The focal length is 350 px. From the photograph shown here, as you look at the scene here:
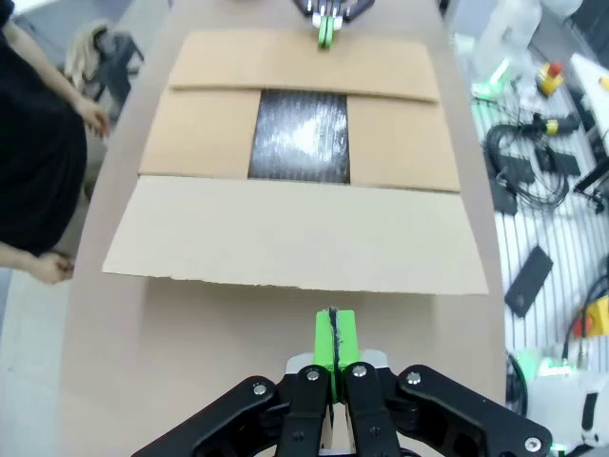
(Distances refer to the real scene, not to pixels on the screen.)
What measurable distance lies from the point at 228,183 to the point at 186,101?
13.4 centimetres

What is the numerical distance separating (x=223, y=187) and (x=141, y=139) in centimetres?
24.7

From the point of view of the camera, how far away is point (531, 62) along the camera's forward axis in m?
0.676

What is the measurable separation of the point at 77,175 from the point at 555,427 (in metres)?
1.015

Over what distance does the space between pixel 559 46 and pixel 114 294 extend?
3293 millimetres

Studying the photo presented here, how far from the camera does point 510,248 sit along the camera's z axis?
604mm

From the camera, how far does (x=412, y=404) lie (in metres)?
0.093

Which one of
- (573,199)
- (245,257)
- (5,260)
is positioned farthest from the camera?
(573,199)

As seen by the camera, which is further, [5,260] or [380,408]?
[5,260]

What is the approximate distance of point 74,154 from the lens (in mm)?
602

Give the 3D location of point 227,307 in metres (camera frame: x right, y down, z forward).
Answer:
(-0.090, 0.090, 0.401)

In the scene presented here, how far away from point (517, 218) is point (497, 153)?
14.9cm

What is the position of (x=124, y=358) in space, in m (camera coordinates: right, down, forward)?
(-0.221, 0.157, 0.368)

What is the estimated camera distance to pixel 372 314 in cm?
40.5

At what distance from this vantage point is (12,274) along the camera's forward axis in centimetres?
124.2

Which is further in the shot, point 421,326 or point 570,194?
point 570,194

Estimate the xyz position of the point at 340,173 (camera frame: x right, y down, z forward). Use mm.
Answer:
(41, -63, 369)

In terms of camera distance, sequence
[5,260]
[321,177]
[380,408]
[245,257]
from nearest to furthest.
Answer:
[380,408] → [245,257] → [321,177] → [5,260]

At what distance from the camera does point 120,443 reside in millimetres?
327

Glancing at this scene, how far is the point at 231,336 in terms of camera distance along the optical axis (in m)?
0.388

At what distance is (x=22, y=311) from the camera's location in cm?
118.4

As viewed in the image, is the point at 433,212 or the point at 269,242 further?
the point at 433,212

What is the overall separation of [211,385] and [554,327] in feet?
2.090
